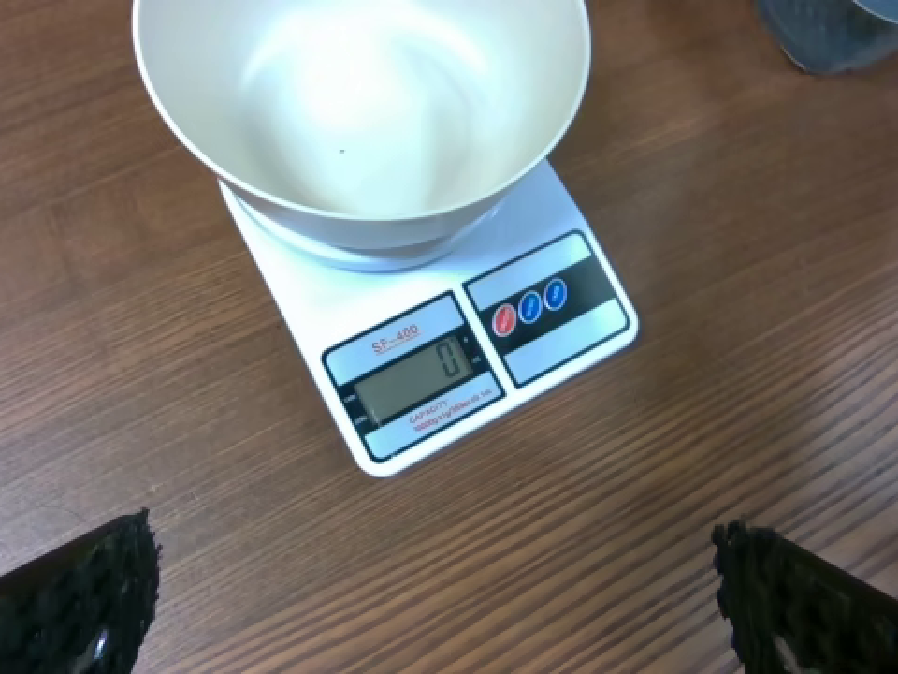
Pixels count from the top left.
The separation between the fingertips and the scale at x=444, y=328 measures 19 centimetres.
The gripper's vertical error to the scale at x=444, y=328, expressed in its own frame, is 5 centimetres down.
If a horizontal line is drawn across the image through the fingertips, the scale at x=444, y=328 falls above it.
